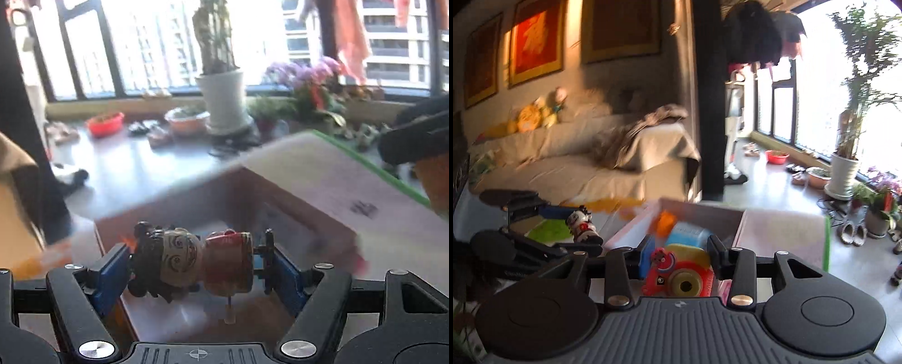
Prompt: Please verify whether the lens is less than 1 metre from the potted plant near (223, 94). (Y/N)
Response: N

Prompt: Need depth of the spot at (210, 176) from the camera.
Response: Roughly 0.41 metres.

Prompt: Estimate how far from the lens the spot at (344, 94) is.
Response: It's 1.94 metres away.

Prompt: What is the distance between the camera and the spot at (155, 79)?
Response: I'd estimate 2.88 metres.

Prompt: I'd like to know which is nearer the camera: the spot at (70, 345) or the spot at (22, 101).
Response: The spot at (70, 345), I think.

Prompt: The spot at (156, 183) or the spot at (102, 243): which one is farther away from the camera?
Response: The spot at (156, 183) lies farther out.

Prompt: In the actual world, the spot at (22, 101) is how far from the potted plant near (223, 94)?
Response: Roughly 1.17 metres in a straight line.

Prompt: Q: distance between the spot at (102, 243) and the spot at (70, 345)?
Response: Estimated: 0.31 metres.

